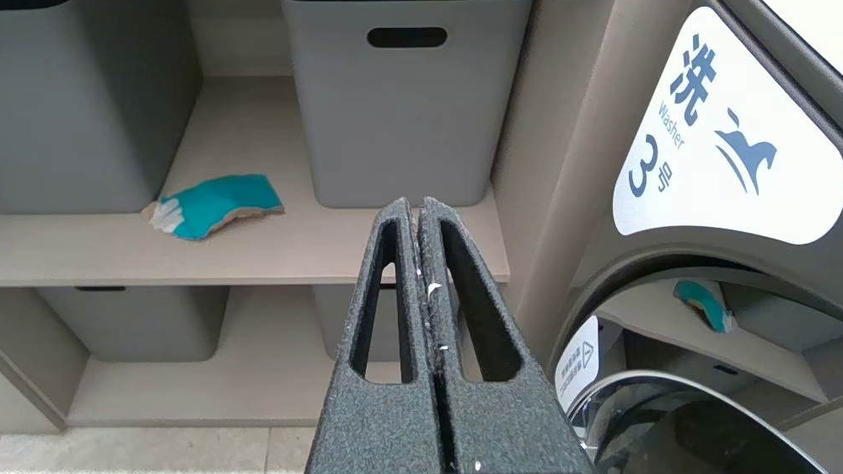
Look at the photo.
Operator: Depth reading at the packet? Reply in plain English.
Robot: The packet sits about 29 inches away.
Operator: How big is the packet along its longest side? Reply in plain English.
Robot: It measures roughly 7 inches.
